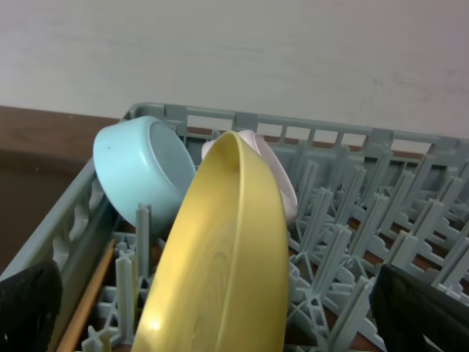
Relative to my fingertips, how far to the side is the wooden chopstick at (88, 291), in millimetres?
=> Left: 101 millimetres
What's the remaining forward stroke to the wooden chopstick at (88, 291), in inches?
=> About 4.6 inches
